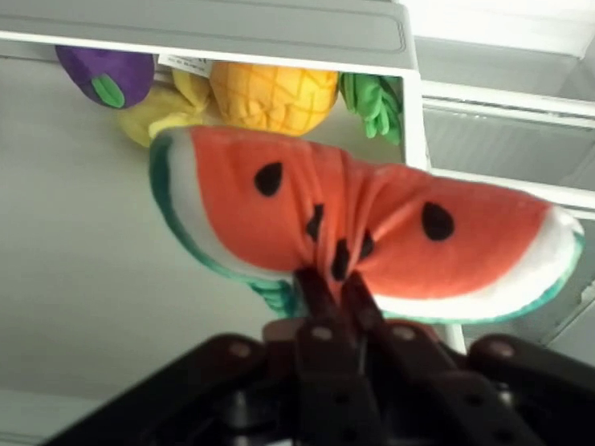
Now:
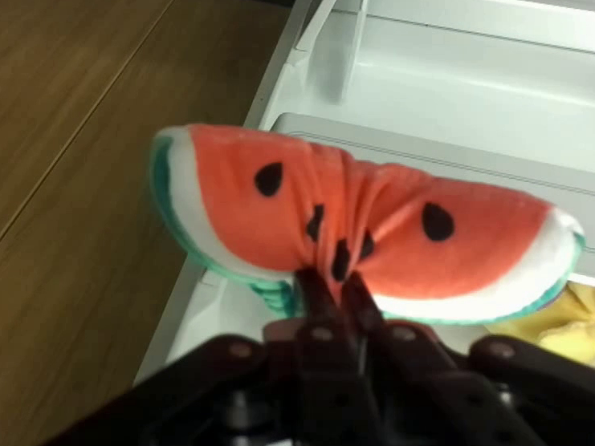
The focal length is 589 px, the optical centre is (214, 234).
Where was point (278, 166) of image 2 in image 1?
moved
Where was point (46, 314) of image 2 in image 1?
out of view
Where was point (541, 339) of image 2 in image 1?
[155, 122]
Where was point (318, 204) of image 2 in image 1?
moved
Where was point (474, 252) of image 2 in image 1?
moved
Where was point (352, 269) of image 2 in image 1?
moved
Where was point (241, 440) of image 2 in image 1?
on the gripper
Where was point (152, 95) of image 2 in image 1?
out of view
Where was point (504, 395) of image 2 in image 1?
on the gripper
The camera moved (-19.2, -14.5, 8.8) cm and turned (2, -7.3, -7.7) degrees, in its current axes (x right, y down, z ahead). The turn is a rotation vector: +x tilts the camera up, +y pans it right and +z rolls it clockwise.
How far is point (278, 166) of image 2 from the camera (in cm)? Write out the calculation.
Same point in image 1: it moved, so can't triangulate
Depth by eye ≈ 16.6 cm
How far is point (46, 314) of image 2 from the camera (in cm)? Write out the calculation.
Same point in image 1: out of view, so can't triangulate
Depth by eye ≈ 64.9 cm
